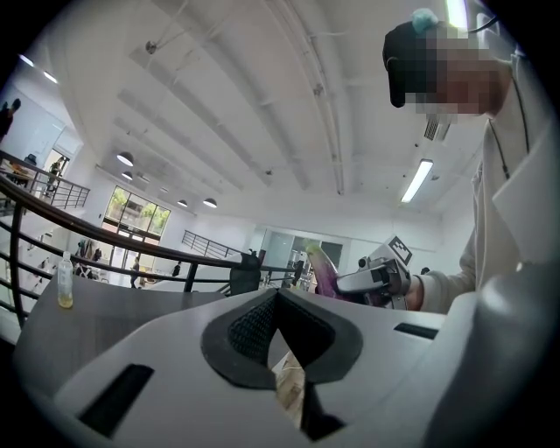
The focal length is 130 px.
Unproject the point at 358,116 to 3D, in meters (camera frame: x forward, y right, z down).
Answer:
(1.621, 1.342, -1.743)

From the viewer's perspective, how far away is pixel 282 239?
5.987 m

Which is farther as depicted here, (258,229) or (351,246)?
(258,229)

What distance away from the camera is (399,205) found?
2764 millimetres

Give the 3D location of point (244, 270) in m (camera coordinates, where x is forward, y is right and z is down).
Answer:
(1.353, -0.352, 0.530)

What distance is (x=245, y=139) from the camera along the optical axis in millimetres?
3149

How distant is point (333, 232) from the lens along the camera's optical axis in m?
3.438

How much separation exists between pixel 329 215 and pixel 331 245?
1.813m

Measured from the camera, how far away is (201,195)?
667.6 centimetres

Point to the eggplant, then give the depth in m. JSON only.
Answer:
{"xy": [321, 269], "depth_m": 0.198}

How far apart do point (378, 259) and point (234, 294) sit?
4.196 feet

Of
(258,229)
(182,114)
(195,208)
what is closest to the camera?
(182,114)

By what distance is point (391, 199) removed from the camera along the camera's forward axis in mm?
2933

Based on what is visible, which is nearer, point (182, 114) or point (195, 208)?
point (182, 114)

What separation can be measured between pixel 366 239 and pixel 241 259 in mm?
3115

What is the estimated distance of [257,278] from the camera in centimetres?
151.0

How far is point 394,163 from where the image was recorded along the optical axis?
2.058m

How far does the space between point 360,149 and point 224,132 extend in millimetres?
3336
